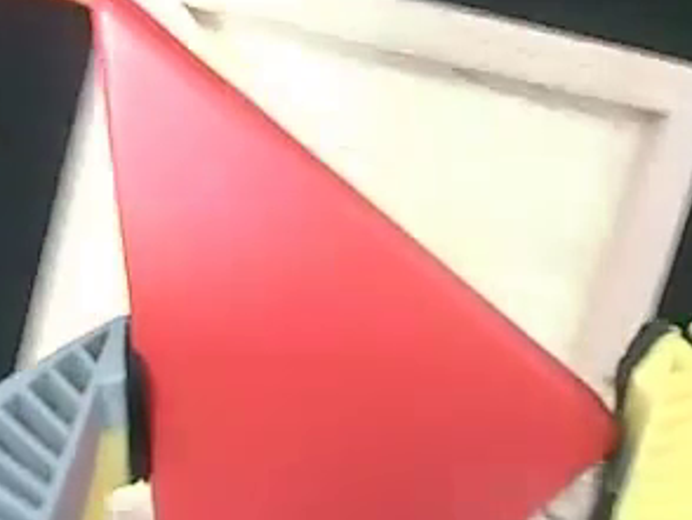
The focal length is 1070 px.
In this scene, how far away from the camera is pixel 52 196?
189 millimetres

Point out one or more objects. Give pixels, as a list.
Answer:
- large red triangle [297,391]

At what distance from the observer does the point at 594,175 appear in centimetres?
22.1

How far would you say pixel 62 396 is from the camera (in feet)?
0.37

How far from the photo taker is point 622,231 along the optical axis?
0.736 ft

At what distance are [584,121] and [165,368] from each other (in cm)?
12.3

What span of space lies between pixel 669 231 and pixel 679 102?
0.088 ft

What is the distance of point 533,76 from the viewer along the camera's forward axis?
8.23 inches

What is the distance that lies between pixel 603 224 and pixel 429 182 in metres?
0.04

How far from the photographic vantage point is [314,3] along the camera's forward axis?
0.19m

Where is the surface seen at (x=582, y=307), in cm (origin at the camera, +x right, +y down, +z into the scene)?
(4.7, 0.9, 22.7)

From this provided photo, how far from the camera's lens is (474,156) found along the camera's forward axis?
0.699ft

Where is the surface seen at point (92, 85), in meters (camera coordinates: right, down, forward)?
(-0.045, -0.031, 0.187)

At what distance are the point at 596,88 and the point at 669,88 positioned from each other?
0.02 meters

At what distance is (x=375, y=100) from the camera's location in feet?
0.67
